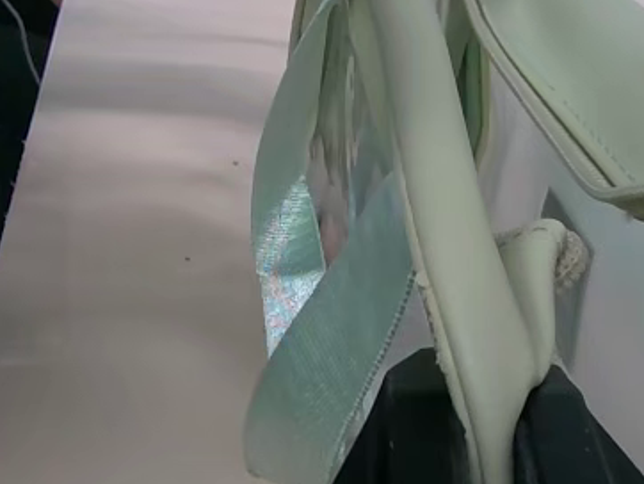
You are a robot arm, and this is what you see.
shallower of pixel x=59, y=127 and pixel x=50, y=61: pixel x=59, y=127
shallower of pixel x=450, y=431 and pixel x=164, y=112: pixel x=450, y=431
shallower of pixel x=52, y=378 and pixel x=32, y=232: pixel x=52, y=378
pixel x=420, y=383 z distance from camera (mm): 75
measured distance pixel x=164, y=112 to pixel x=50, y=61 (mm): 94
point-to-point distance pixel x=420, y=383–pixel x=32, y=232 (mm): 288
